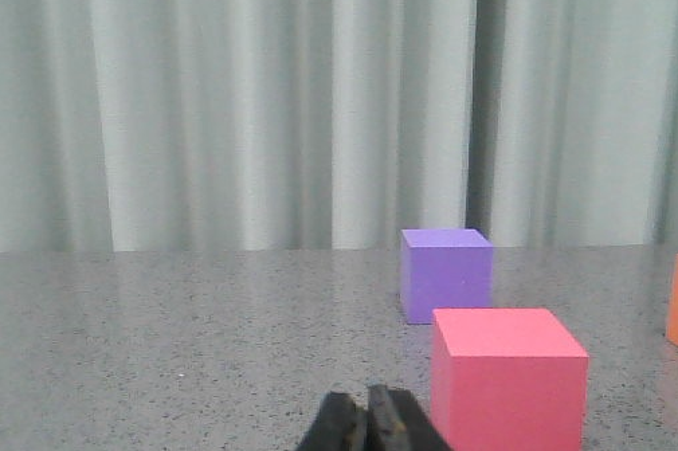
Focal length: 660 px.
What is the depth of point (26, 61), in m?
0.658
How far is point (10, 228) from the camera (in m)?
0.691
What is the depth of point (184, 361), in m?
0.429
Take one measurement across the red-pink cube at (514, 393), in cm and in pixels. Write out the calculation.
Physical size ≈ 7.5 cm
Opposite edges: (431, 393), (586, 393)
Apparent size = 586 - 431 = 155 px
